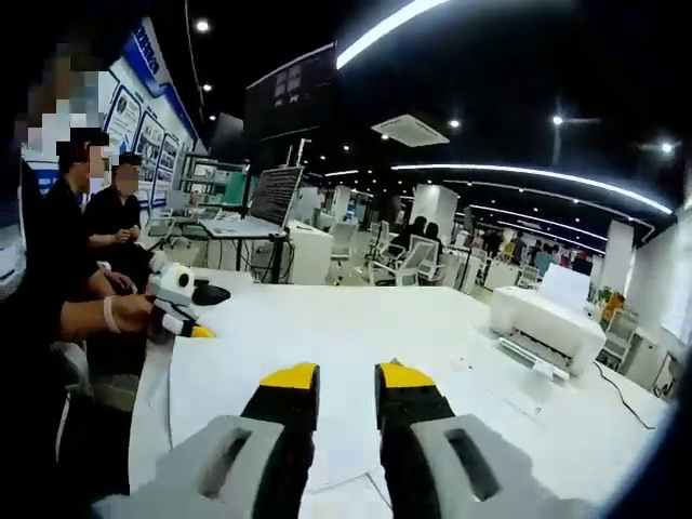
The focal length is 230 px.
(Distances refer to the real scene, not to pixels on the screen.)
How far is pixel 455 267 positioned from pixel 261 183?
333.6 centimetres

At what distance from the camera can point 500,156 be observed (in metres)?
3.070

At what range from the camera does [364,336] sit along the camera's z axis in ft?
1.608

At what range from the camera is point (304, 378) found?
0.087 m

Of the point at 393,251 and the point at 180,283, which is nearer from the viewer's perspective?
the point at 180,283

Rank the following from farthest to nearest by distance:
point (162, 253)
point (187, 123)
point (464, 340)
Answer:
point (187, 123), point (464, 340), point (162, 253)

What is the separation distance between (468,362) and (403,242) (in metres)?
3.253

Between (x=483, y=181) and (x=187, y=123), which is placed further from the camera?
(x=483, y=181)

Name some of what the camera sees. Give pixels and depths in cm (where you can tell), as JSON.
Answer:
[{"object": "flat sheet", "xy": [344, 449], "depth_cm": 20.1}, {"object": "white printer", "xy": [546, 324]}]

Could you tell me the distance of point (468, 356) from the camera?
0.454 meters

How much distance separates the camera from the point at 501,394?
0.311m

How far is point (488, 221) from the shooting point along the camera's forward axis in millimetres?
5285

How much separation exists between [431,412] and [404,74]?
3.019 metres

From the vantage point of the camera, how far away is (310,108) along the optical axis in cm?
63.4

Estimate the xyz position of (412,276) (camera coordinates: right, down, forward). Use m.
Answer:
(0.672, 0.137, 2.262)

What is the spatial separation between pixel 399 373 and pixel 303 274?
2137 mm

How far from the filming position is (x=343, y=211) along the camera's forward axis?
17.484ft

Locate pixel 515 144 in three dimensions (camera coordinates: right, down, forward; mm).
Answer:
(2623, -1849, 2452)
